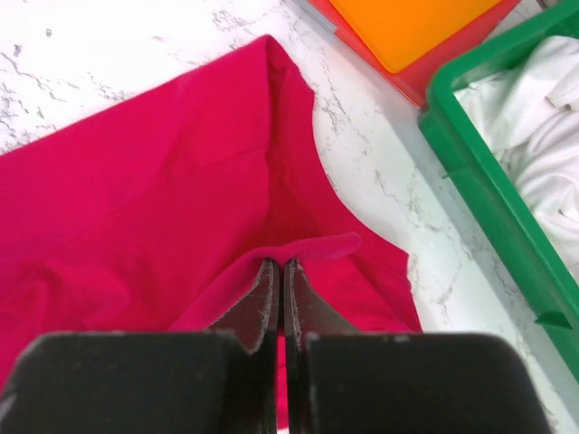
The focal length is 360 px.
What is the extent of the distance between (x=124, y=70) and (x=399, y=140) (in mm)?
220

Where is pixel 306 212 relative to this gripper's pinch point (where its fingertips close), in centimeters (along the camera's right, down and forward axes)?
(1.5, -2.4, 10.7)

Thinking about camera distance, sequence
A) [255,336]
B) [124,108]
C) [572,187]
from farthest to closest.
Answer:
[124,108] > [572,187] > [255,336]

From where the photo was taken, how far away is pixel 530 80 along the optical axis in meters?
0.24

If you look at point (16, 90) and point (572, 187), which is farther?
point (16, 90)

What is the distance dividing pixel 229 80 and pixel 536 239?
8.78 inches

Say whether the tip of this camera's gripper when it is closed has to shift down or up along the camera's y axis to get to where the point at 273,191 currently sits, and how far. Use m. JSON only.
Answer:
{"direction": "up", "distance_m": 0.040}

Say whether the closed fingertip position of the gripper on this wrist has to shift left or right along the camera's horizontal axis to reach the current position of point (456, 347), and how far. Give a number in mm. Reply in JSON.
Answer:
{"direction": "right", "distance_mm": 18}

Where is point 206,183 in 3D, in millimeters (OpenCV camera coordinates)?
(-58, -24, 253)

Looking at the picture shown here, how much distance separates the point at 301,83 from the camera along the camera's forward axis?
10.56 inches

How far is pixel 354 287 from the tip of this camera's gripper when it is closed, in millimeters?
107

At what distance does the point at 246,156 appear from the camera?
25.0 cm

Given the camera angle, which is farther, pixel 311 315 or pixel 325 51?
pixel 325 51

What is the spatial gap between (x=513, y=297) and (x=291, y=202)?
0.604 feet

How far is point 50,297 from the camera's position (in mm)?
238

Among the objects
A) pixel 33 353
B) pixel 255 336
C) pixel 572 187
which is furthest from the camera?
pixel 572 187

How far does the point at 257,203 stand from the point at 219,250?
41mm

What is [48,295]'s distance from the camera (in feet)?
0.78

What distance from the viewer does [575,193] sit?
0.23 m

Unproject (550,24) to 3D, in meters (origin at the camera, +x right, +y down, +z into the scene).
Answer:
(0.172, -0.126, 0.229)

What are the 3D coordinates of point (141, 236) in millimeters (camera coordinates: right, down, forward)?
(-103, 13, 247)

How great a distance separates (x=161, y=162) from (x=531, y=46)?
0.27 m

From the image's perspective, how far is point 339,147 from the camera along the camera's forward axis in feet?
0.89

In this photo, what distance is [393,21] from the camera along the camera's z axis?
26.5 cm

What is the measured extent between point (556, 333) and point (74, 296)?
340mm

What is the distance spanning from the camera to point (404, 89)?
261 millimetres
